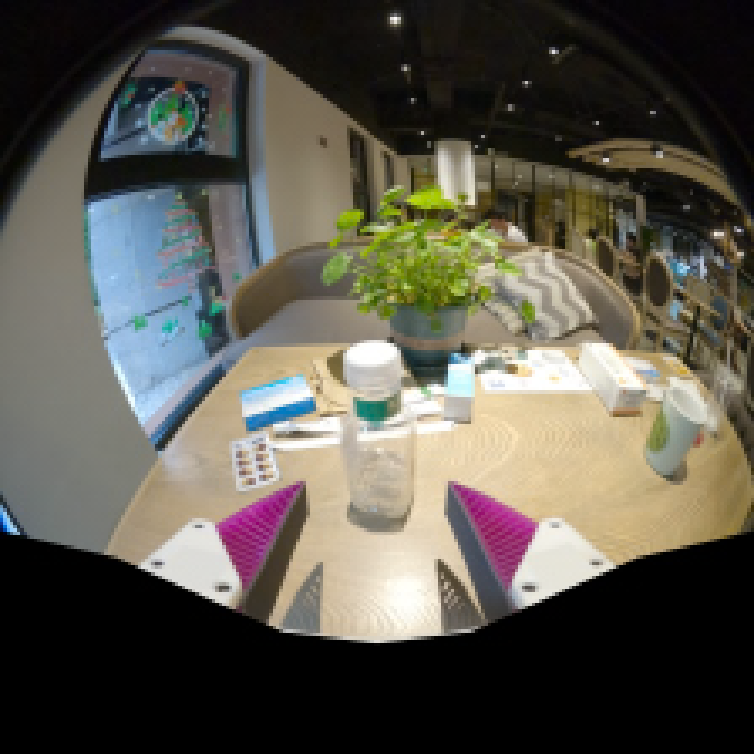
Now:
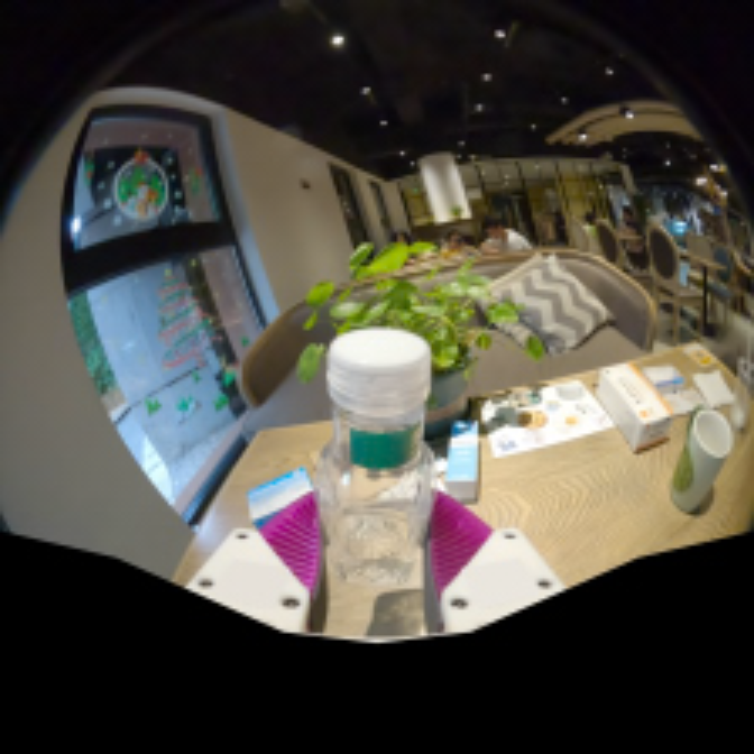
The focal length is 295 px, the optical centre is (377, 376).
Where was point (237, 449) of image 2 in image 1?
[213, 378]
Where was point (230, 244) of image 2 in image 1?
[242, 181]
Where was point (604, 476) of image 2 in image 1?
[584, 424]
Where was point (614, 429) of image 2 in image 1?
[592, 392]
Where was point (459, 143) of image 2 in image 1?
[480, 135]
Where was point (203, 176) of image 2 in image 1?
[231, 115]
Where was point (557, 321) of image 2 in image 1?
[543, 311]
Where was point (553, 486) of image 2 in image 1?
[538, 422]
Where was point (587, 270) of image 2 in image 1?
[580, 275]
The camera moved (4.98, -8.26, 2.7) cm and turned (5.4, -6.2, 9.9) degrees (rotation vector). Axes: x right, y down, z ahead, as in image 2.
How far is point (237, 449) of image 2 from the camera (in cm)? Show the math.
In image 1: (213, 378)
Lens distortion: too large to triangulate
Depth ≈ 121.1 cm
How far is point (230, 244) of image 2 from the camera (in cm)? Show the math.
In image 1: (242, 181)
Lens distortion: too large to triangulate
Depth ≈ 140.5 cm
